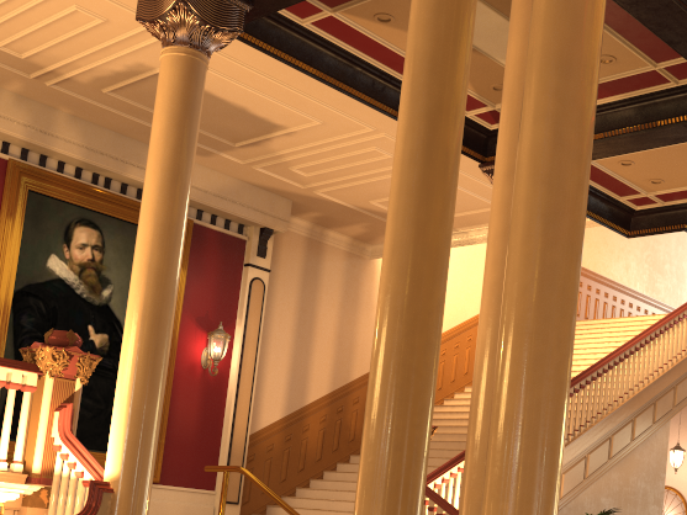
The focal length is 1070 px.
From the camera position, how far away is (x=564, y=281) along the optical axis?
15.9 feet

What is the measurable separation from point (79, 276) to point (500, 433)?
9389 mm

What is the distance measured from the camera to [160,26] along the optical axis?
28.5 ft

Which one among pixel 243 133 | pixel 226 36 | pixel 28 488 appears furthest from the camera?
pixel 243 133

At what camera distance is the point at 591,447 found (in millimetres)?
14283

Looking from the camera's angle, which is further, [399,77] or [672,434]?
[672,434]

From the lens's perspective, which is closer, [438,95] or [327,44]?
[438,95]

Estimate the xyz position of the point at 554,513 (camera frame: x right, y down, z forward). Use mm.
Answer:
(955, 1135, 4627)

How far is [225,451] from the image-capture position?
14331 millimetres

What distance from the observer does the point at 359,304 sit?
16793 mm

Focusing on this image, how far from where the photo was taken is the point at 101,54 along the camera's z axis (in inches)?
445

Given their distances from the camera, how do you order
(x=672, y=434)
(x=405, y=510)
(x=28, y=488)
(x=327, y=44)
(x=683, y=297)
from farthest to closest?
1. (x=683, y=297)
2. (x=672, y=434)
3. (x=327, y=44)
4. (x=28, y=488)
5. (x=405, y=510)

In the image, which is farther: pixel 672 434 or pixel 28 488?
pixel 672 434

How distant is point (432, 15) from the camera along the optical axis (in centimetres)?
579

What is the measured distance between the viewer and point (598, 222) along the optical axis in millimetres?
13174

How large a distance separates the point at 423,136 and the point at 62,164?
28.2 feet

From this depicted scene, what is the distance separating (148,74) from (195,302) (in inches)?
147

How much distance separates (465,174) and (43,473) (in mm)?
6582

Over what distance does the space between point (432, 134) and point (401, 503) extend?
1.88m

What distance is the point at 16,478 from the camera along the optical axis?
28.2 ft

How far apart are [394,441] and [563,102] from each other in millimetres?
1783

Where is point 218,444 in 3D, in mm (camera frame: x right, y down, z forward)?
(-1639, 2509, 14379)

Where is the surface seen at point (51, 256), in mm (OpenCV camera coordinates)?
(-3398, 35, 13049)
